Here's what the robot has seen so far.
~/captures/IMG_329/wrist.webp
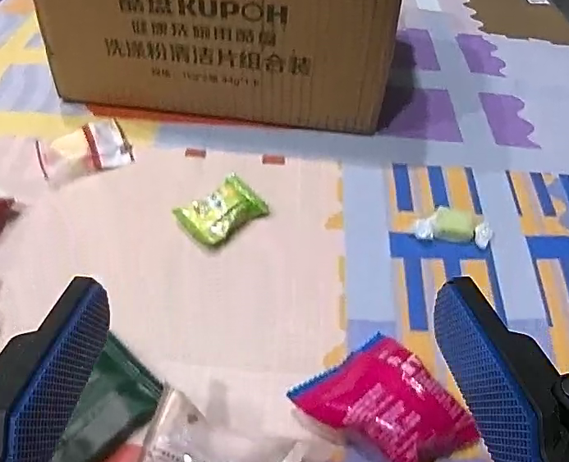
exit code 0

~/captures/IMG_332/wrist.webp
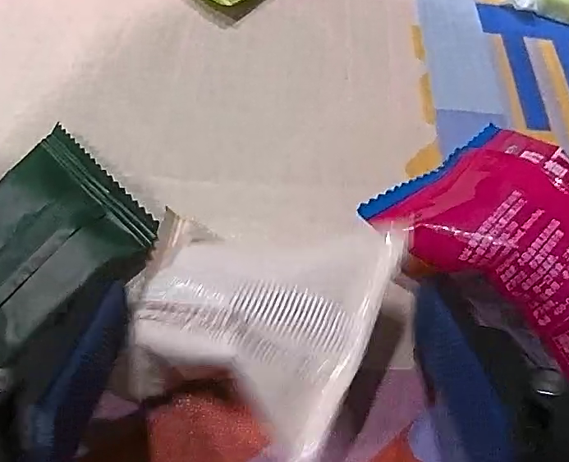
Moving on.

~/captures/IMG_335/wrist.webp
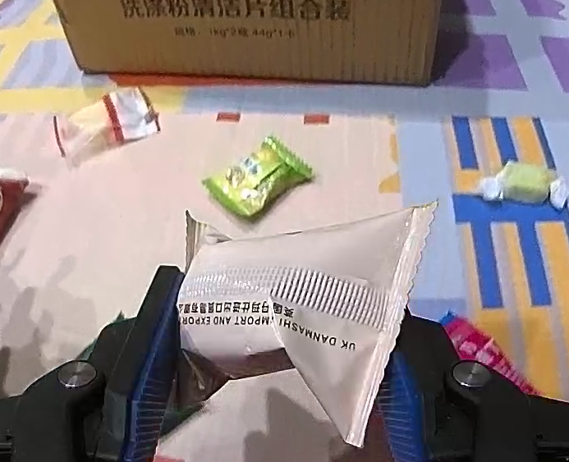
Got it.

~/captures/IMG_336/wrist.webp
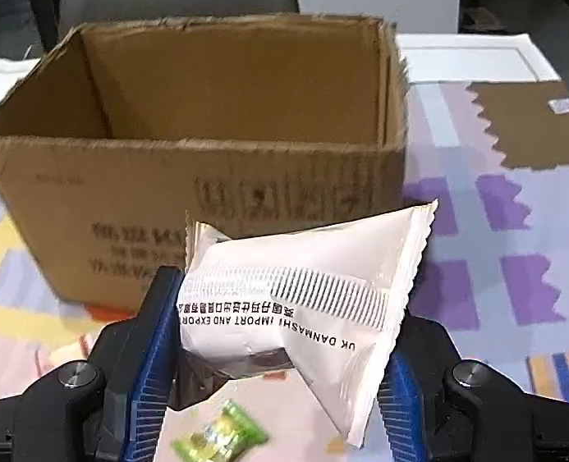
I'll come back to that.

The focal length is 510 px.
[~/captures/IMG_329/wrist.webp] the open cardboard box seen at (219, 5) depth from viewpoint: 265 millimetres
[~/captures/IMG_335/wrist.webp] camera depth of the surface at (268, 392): 193 millimetres
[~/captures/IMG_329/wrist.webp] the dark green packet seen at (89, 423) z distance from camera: 205 millimetres
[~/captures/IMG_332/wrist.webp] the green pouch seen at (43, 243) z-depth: 129 millimetres
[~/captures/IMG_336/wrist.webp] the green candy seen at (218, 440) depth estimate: 263 millimetres
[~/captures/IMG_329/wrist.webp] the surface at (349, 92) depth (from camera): 305 millimetres
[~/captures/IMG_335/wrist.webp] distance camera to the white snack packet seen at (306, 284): 96 millimetres
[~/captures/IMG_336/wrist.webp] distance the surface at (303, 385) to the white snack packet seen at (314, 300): 221 millimetres
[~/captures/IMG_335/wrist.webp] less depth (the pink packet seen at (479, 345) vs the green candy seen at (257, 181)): the pink packet
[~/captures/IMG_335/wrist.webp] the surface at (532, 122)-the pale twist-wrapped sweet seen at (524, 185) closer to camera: the pale twist-wrapped sweet seen at (524, 185)
